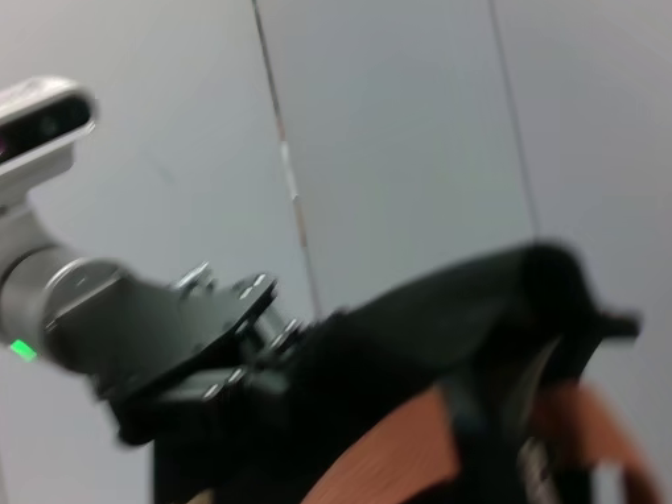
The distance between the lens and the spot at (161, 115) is 37.5 in.
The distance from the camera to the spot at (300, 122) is 38.7 in.
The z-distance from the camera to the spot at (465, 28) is 29.5 in.
